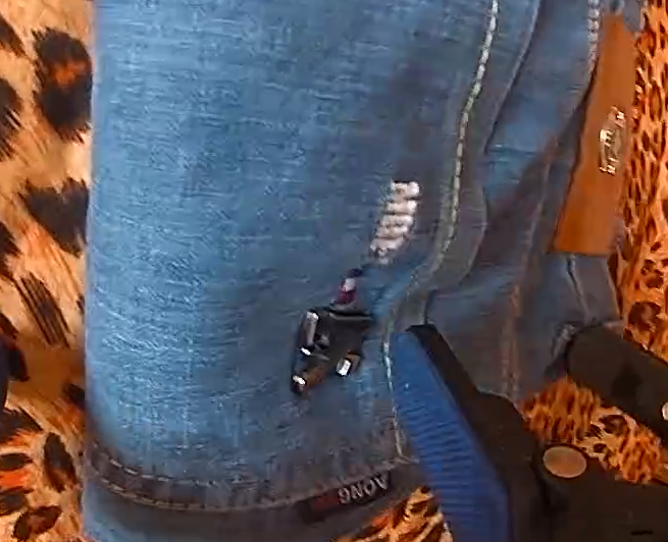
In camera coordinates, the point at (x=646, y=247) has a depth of 0.34 m.
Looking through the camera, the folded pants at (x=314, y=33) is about 0.10 m away.
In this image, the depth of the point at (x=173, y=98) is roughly 0.09 m.
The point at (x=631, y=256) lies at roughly 0.33 m from the camera.
